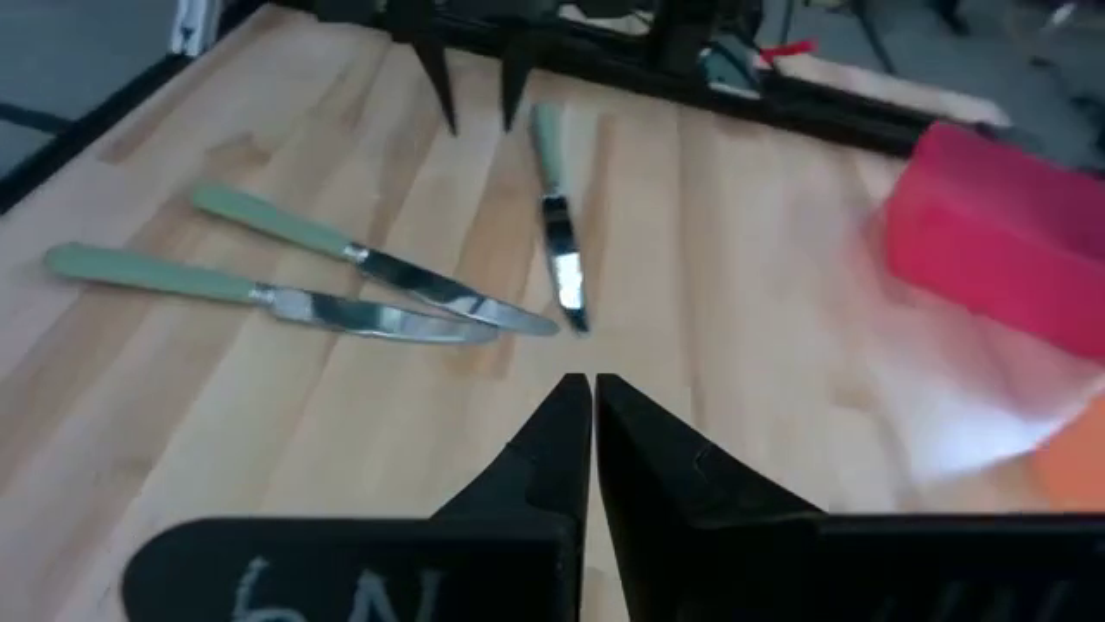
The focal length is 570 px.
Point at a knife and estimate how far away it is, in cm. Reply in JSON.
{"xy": [125, 268], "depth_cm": 28.1}
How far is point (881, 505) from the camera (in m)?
0.281
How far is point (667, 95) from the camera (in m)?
0.504
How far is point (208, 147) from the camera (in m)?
0.354
